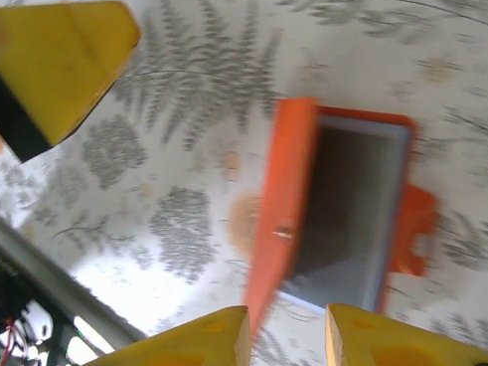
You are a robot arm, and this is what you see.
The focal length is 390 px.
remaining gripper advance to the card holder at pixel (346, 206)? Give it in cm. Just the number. 9.0
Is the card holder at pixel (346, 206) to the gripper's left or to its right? right
